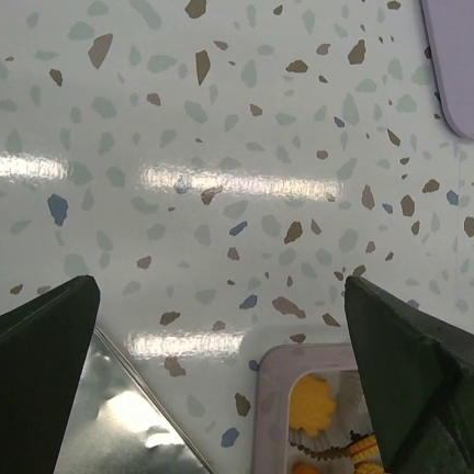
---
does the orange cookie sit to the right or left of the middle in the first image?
Right

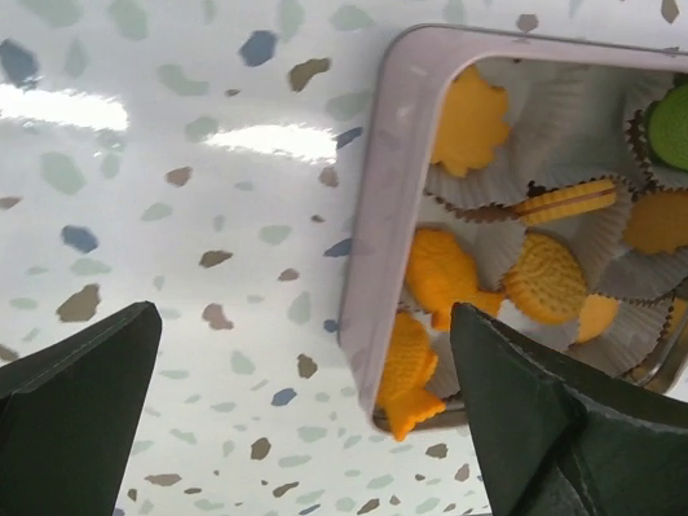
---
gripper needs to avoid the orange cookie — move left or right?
Left

